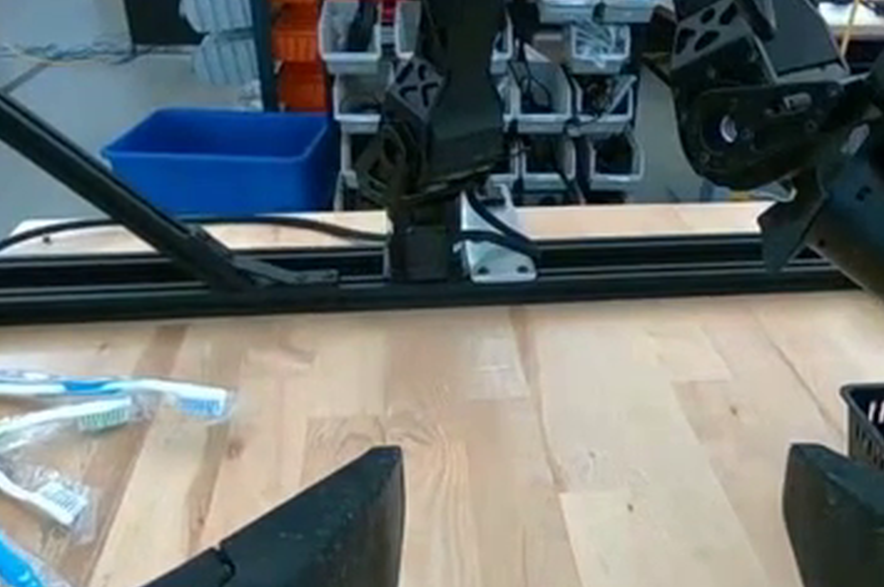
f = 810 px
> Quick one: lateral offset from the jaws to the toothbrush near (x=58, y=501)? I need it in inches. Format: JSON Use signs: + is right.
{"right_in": -10.0}
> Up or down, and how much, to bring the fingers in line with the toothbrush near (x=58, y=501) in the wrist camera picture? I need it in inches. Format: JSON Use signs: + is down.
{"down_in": 6.9}
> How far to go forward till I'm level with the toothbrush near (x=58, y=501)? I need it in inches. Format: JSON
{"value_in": 10.7}
